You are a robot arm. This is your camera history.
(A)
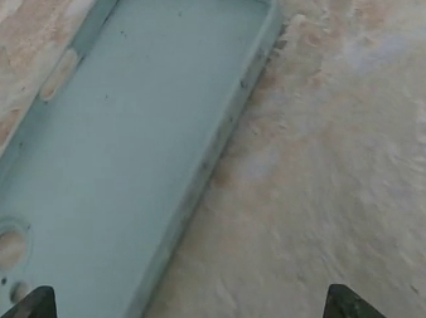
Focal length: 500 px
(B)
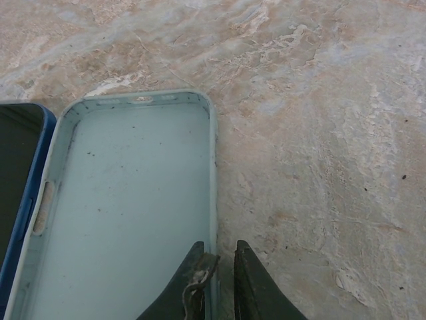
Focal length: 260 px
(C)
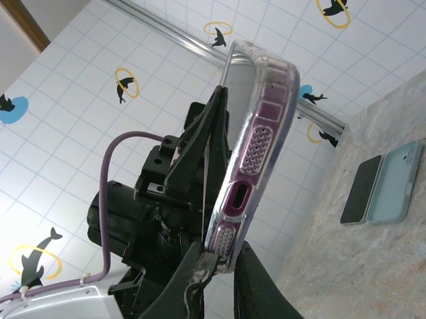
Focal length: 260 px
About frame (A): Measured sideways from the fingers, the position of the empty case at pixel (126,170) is 0.8 inches left.
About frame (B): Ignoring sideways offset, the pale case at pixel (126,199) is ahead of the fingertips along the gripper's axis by 0.9 inches.
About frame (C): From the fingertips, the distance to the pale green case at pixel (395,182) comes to 17.5 inches.
